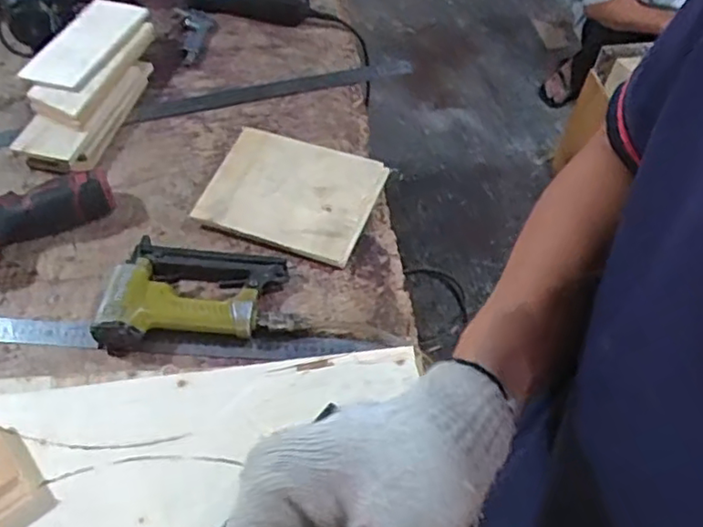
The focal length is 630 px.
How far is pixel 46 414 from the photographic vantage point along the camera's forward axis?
2.039 ft

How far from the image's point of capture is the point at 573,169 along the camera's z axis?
1.378 ft

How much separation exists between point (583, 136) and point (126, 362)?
1.270 metres

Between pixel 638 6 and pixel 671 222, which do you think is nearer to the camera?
pixel 671 222

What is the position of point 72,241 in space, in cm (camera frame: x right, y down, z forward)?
(-34.6, -2.8, 77.5)

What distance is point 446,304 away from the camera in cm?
162.7

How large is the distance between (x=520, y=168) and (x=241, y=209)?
121.8cm

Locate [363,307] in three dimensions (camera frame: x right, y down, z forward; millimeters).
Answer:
(13, 51, 731)

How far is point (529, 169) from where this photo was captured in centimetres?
181.7

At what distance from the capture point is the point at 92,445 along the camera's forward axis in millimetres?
603

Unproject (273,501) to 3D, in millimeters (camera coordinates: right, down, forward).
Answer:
(-30, 92, 244)

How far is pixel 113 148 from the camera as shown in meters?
0.870

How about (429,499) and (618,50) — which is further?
(618,50)

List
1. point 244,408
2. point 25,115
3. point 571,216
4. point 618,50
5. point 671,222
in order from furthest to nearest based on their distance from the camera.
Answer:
point 618,50 > point 25,115 > point 244,408 > point 571,216 > point 671,222

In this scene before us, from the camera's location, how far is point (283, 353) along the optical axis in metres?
0.696

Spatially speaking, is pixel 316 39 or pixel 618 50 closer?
pixel 316 39

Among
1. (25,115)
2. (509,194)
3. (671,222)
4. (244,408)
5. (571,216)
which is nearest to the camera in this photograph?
(671,222)

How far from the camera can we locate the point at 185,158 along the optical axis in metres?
0.857

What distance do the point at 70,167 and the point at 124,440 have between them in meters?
0.402

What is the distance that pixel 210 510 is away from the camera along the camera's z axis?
0.569 m

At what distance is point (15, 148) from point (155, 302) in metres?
0.330

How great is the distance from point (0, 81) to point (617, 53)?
1.251m

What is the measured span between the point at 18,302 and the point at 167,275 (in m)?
0.176
